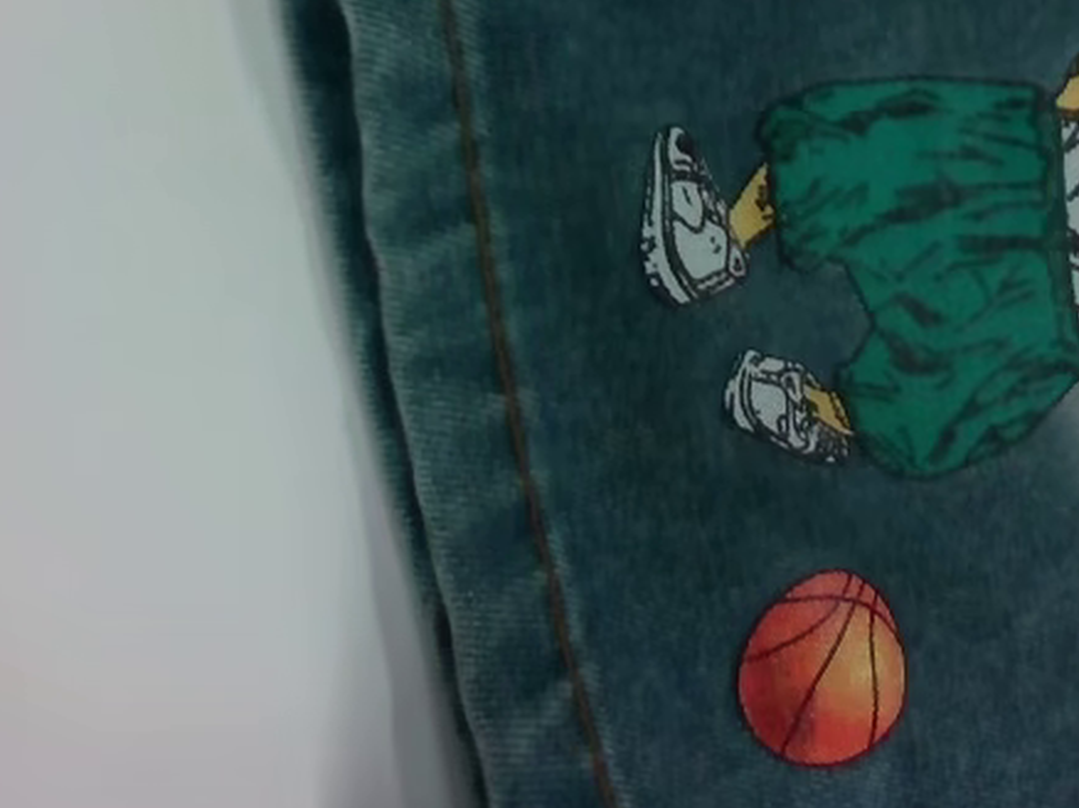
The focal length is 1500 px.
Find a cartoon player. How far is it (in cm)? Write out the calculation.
Position in the image: (1016, 227)
Endpoints: (911, 80), (967, 460)
Apparent size = sqrt((967 - 911)^2 + (460 - 80)^2) = 384 px
Real size: about 5.6 cm
Distance from the camera = focal length * real size / apparent size = 1500 * 5.6 / 384 = 21.9 cm
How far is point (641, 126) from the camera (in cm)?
19.7
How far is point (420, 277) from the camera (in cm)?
18.5
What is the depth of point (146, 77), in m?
0.18
